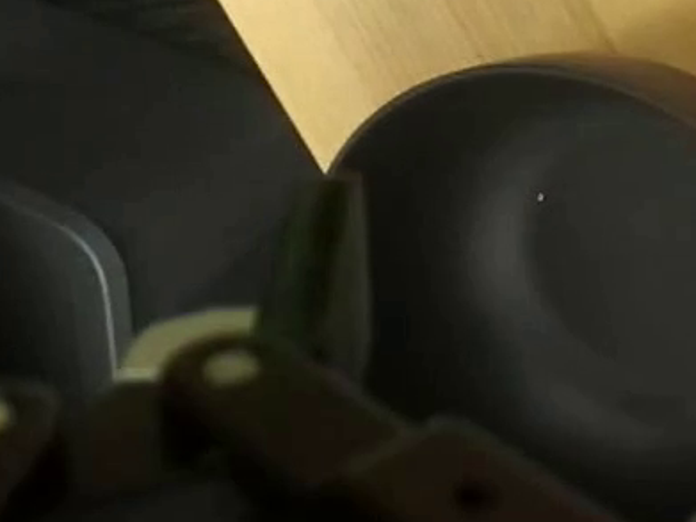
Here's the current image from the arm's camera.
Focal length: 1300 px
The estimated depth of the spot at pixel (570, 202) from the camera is 39.1 cm.
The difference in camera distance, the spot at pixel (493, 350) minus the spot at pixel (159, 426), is 30.8 cm.
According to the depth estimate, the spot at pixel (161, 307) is 134.2 cm from the camera.
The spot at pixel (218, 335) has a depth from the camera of 12.6 cm.
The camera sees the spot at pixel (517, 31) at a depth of 37.8 cm.
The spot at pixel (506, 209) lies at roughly 40.2 cm from the camera.
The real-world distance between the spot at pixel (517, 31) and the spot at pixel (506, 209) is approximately 5.7 cm.
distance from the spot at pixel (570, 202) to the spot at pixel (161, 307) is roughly 98.5 cm
